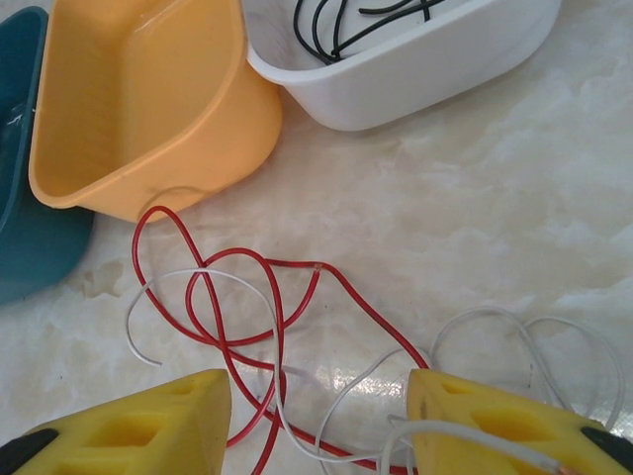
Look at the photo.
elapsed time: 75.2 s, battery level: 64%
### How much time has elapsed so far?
75.2 s

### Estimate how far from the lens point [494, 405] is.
7.2 cm

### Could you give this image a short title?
Sorting colored wires into bins

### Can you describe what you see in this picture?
Red and white wires lie tangled on a pale marbled surface in front of my yellow gripper fingers, with teal, orange and white plastic containers behind them and black wires in the white one.

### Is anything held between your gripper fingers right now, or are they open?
Open, not gripping anything

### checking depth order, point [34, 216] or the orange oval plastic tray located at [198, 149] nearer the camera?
the orange oval plastic tray located at [198, 149]

